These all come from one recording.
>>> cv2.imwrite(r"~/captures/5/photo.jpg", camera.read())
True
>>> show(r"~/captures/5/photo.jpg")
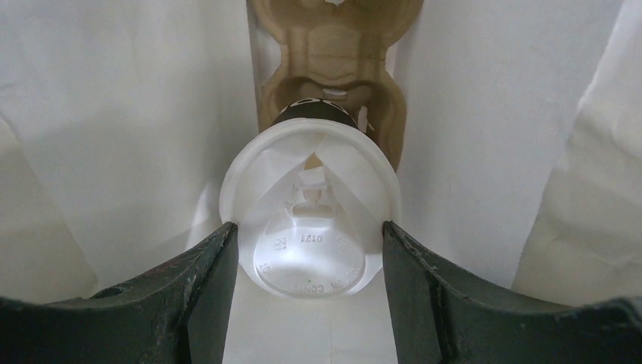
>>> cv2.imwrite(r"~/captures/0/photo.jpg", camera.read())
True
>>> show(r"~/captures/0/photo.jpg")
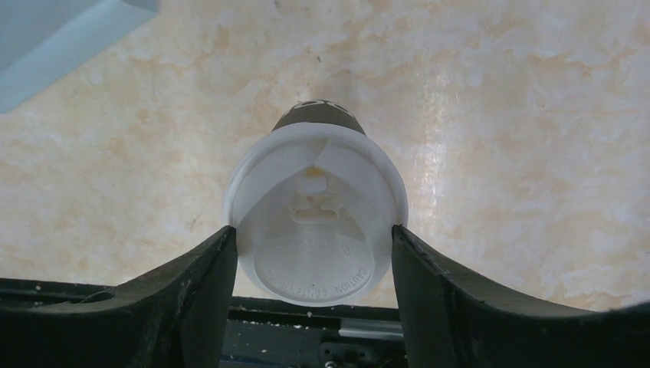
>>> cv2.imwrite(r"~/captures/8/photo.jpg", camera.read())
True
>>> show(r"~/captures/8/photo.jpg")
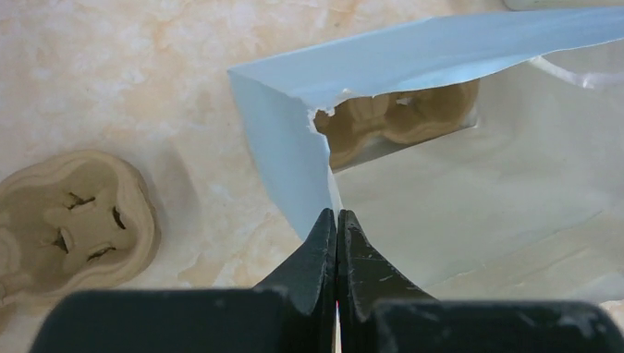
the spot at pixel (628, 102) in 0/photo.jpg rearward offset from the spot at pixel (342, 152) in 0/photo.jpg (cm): 13.5
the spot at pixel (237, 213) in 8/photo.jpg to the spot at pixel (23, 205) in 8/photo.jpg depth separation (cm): 7.1
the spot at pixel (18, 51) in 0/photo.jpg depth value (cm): 31.8
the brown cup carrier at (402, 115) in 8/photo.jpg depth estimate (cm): 38.8
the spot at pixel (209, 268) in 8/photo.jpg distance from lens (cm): 37.5
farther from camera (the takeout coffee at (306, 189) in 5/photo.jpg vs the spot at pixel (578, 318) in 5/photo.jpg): takeout coffee at (306, 189) in 5/photo.jpg
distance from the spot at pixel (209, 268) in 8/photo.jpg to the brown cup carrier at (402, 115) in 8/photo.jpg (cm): 23.4
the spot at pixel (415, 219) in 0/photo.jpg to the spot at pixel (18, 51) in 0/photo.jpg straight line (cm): 42.0
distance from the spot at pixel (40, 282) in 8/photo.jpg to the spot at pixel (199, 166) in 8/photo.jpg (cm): 15.3
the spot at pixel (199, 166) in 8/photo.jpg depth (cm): 39.2
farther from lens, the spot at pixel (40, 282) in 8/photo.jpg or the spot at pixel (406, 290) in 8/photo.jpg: spot at pixel (40, 282) in 8/photo.jpg
